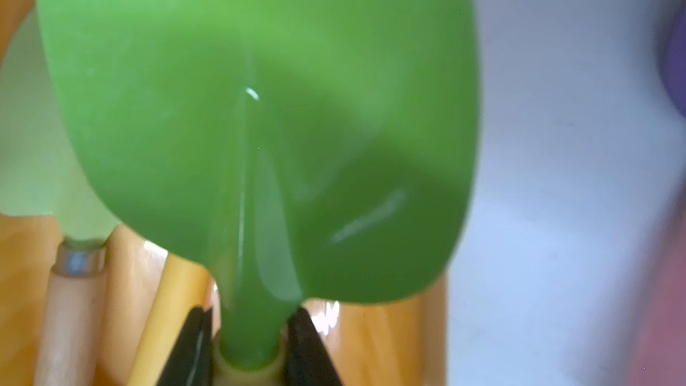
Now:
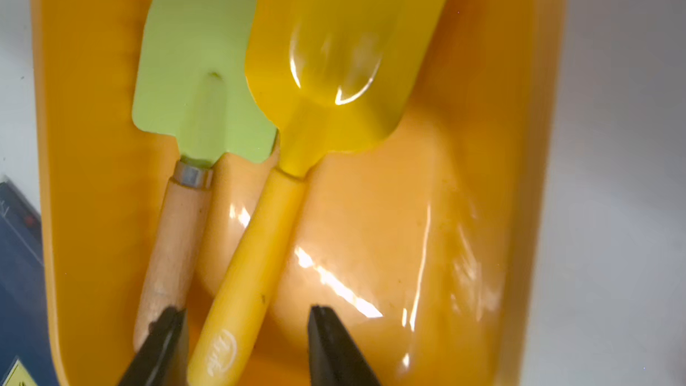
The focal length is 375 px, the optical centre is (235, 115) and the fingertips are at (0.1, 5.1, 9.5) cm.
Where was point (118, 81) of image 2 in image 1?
out of view
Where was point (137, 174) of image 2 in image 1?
[11, 267]
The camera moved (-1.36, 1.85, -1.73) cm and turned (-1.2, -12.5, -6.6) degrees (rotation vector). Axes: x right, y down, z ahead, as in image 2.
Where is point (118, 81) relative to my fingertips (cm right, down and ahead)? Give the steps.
Match in image 1: out of view, so can't triangulate
Estimated depth ≈ 17.7 cm
Right of the camera = (x − centre x) × depth ÷ focal length = (118 − 235) × 17.7 ÷ 375 = -5.5 cm
Down from the camera = (y − centre y) × depth ÷ focal length = (81 − 115) × 17.7 ÷ 375 = -1.6 cm
Offset = (right, down, depth) − fingertips = (-5.5, -1.6, 17.7) − (0.1, 5.1, 9.5) = (-5.6, -6.7, 8.2) cm
Between the fingers? no
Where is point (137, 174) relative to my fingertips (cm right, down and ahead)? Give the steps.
Match in image 1: (11, 267)
Lens distortion: small, but non-square pixels can throw off triangulation
Estimated depth ≈ 19.0 cm
Right of the camera ≈ -5.0 cm
Down from the camera ≈ 2.8 cm
Offset = (right, down, depth) − fingertips = (-5.0, 2.8, 19.0) − (0.1, 5.1, 9.5) = (-5.1, -2.3, 9.5) cm
Between the fingers? no
